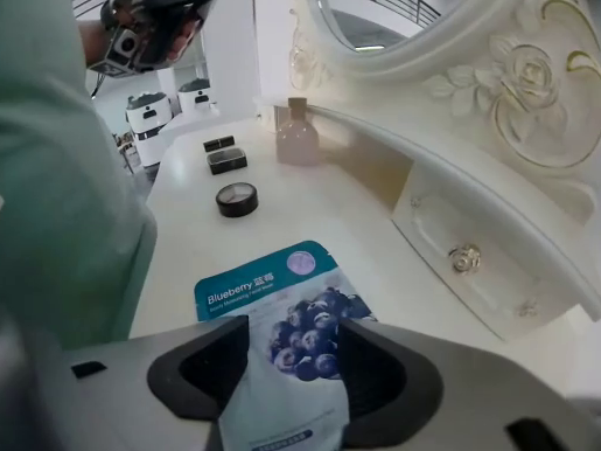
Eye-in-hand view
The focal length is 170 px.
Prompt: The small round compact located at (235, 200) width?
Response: 49 mm

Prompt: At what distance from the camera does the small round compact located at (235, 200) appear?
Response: 193 mm

